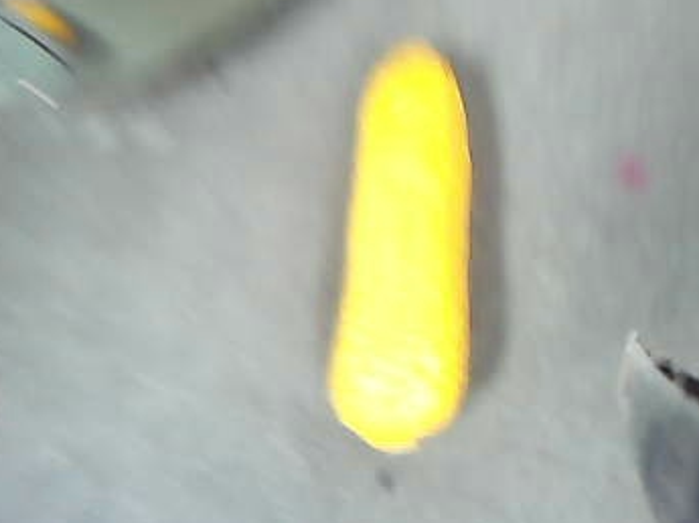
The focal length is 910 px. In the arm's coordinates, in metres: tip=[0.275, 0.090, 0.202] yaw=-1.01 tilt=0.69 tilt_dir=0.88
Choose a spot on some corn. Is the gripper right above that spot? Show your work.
Corn: at (406, 203)
Going straight down, the gripper lands at: (468, 439)
Error right in the picture ≈ -0.015 m
Error up in the picture ≈ 0.074 m
Picture right, in the arm's axes = (cos(yaw), sin(yaw)) = (cos(-1.01), sin(-1.01)) = (0.532, -0.847)
Picture up, in the arm's axes = (-sin(yaw), cos(yaw)) = (0.847, 0.532)
Move = error right · picture right + error up · picture up = -0.015 · (0.532, -0.847) + 0.074 · (0.847, 0.532) = (0.055, 0.052) m
Goal = tip + move = (0.275, 0.090) + (0.055, 0.052) = (0.330, 0.142) m
Length of the move = √(0.055² + 0.052²) = 0.076 m
Lined up (within 0.02 m)? 0.076 ≥ 0.02, so no
